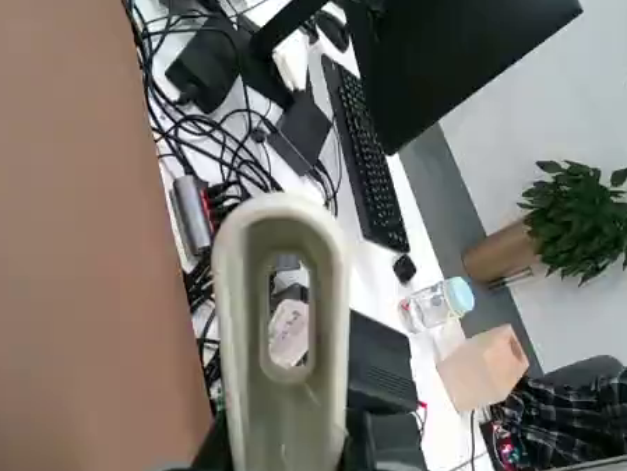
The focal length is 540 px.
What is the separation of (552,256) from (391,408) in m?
2.47

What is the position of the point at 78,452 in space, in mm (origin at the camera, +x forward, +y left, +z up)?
(434, 191, -177)

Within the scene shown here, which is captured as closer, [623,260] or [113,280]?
[113,280]

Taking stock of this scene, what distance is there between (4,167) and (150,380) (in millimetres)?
237

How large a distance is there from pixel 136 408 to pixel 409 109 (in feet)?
1.76

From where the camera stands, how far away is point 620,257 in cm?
301.3

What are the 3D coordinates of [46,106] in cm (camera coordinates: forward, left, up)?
(56.3, 27.3, 13.1)

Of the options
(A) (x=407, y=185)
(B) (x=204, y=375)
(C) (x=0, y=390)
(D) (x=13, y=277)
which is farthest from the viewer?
(A) (x=407, y=185)

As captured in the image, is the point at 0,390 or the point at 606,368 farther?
the point at 606,368

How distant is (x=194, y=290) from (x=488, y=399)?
0.56m

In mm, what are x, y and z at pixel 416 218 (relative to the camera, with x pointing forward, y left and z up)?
(1119, -213, 34)

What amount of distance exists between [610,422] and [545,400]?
180 millimetres

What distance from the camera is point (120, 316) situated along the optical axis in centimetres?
52.0

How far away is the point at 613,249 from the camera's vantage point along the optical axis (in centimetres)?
280.1

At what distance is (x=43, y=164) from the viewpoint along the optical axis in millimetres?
531

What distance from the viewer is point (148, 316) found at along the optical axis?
0.54m

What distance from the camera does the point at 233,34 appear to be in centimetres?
87.0

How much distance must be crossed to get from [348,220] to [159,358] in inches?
18.50

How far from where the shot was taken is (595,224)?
2.78 metres

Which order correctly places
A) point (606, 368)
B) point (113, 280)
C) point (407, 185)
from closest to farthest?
point (113, 280), point (407, 185), point (606, 368)

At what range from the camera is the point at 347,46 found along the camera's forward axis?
1225 mm

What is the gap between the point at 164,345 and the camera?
1.782 feet
